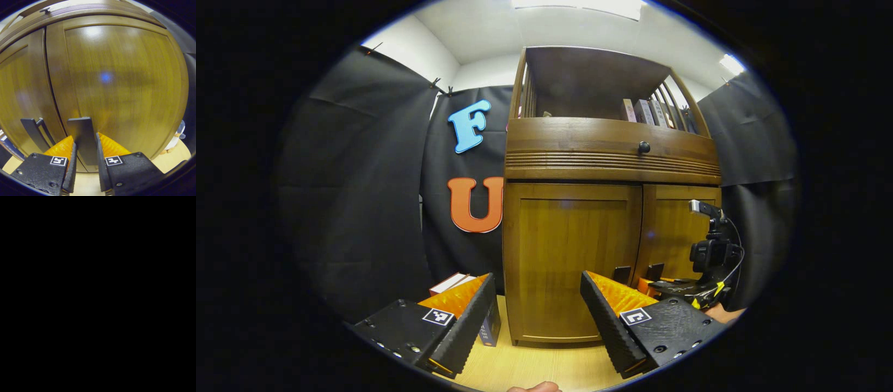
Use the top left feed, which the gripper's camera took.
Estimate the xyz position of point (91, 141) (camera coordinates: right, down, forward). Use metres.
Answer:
(-0.007, 0.071, 0.112)

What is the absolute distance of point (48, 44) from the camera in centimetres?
8.8

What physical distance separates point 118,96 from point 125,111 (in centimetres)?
3.2

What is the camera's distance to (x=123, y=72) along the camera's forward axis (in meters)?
0.110

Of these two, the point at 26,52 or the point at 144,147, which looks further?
the point at 144,147

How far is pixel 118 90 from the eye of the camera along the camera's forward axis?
0.120 meters

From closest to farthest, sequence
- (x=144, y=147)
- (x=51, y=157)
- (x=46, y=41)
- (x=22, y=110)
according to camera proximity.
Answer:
(x=51, y=157)
(x=46, y=41)
(x=22, y=110)
(x=144, y=147)

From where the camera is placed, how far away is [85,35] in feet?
0.283

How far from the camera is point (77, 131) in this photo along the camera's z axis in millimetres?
107

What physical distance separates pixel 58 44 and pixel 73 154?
16.4cm

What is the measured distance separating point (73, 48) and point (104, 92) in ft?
0.264

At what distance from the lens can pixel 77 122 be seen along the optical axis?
104 mm

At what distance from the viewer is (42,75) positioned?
0.348ft

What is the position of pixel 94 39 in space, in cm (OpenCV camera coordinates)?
(-0.1, -8.7, 9.0)

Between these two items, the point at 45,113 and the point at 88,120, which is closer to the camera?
the point at 88,120

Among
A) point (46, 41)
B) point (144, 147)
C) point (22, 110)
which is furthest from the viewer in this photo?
point (144, 147)

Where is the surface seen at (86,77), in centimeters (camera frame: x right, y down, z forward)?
(-1.4, -3.1, 11.1)

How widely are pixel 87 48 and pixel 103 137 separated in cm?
14.6

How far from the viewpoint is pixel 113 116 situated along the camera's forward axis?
0.440 feet

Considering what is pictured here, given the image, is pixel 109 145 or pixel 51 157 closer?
pixel 51 157

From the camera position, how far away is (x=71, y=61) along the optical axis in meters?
0.102
